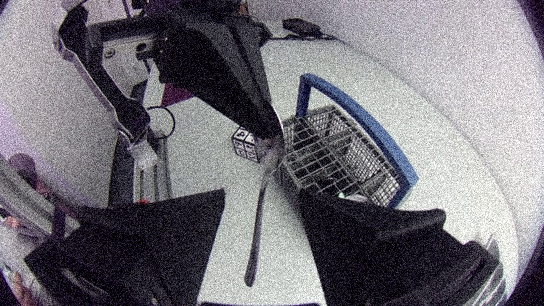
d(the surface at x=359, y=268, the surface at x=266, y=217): 0.310 m.
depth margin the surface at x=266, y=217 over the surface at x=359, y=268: 0.294 m.
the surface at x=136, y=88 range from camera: 2.329 m.
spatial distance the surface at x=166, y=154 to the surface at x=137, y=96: 2.340 m.
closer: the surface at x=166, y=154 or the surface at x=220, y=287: The surface at x=220, y=287.
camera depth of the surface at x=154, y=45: 0.097 m.
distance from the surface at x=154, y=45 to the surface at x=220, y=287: 0.350 m.
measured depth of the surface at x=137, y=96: 2.162 m.
